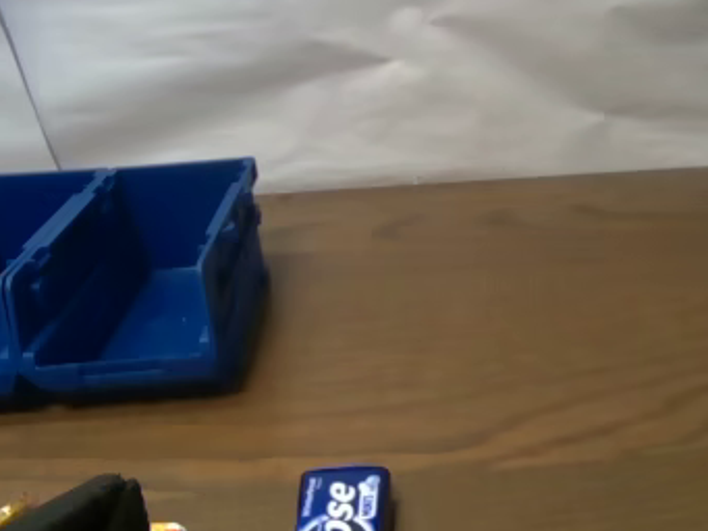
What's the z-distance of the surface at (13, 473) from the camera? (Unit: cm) approximately 36.0 centimetres
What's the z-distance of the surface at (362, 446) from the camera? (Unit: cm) approximately 34.2 centimetres
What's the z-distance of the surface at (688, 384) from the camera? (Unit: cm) approximately 34.7 centimetres
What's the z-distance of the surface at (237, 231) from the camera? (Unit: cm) approximately 42.1 centimetres
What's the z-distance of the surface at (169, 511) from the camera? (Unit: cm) approximately 32.5 centimetres
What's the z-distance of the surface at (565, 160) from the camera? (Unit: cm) approximately 58.3 centimetres
